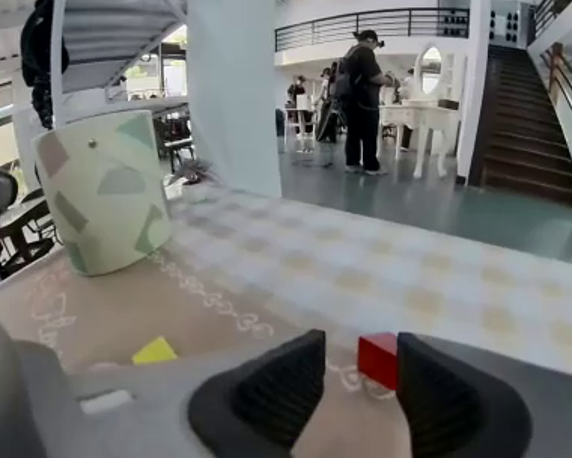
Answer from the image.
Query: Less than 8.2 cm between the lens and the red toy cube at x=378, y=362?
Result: no
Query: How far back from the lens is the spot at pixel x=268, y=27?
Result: 71 cm
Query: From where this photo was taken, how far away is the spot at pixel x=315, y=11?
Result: 459 cm
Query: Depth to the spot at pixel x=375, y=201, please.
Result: 181 cm
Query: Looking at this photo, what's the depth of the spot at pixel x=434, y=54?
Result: 198 cm
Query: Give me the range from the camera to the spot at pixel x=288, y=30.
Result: 523 cm
